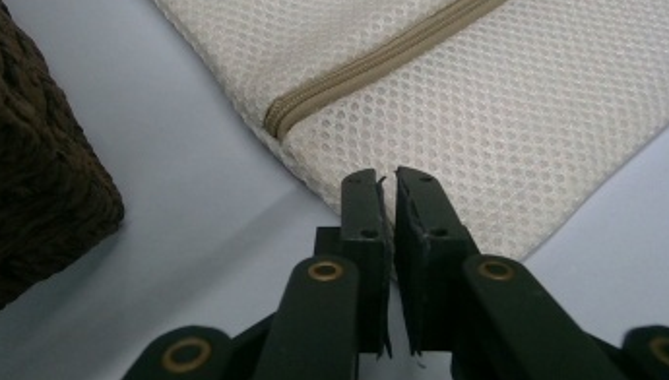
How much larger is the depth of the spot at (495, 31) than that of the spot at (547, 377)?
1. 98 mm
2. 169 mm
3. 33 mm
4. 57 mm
1. 98 mm
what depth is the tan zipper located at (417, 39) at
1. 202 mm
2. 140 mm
2. 140 mm
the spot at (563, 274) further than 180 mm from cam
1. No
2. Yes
1. No
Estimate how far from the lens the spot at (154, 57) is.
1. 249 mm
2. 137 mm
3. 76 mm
2. 137 mm
